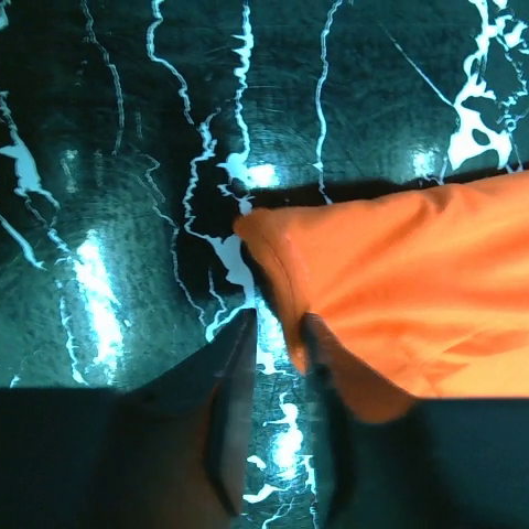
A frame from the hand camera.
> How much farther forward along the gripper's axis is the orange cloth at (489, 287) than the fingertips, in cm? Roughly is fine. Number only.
3
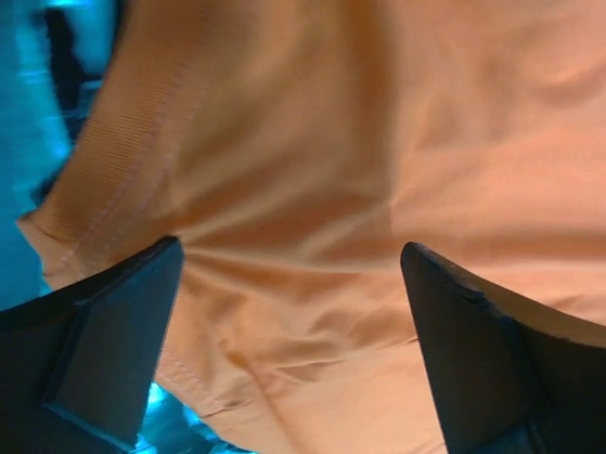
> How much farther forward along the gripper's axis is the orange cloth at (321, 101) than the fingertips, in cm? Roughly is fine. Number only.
3
